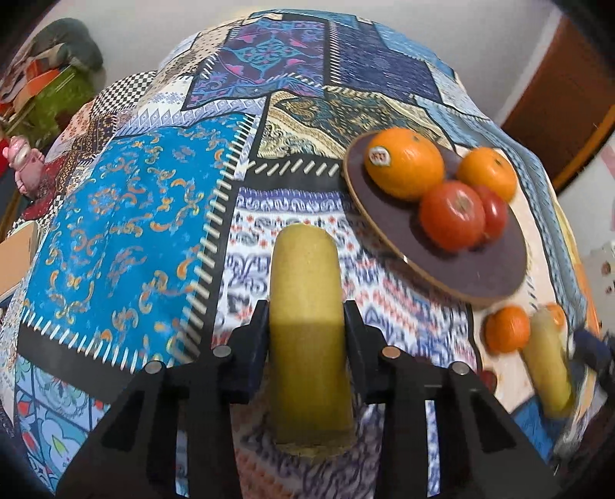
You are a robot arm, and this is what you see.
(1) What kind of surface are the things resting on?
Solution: They are on a surface covered with a colorful patchwork cloth.
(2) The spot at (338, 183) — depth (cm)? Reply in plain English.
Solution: Close to 17.6 cm.
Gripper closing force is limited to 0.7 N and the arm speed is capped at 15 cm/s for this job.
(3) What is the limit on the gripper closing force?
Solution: The gripper closing force is limited to 0.7 N.
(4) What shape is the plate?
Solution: The plate is round.
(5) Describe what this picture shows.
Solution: A black two-fingered gripper is around a long yellow-green object above a patterned cloth, with a dark round plate of orange and red fruit nearby.
